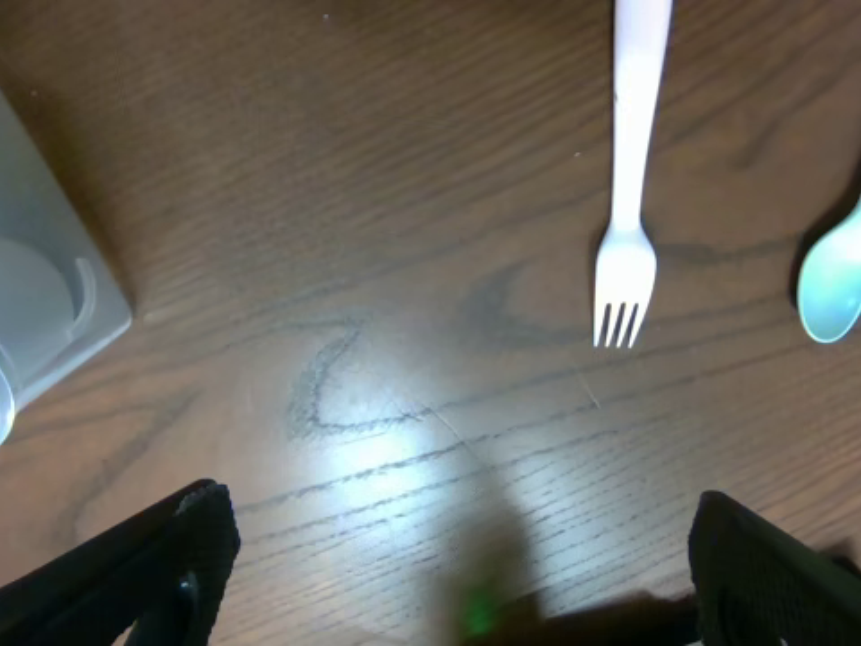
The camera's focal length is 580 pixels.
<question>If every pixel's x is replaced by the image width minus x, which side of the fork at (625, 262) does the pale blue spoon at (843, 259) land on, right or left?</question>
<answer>left</answer>
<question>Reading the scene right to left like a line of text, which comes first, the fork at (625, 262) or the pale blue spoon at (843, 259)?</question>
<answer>the pale blue spoon</answer>
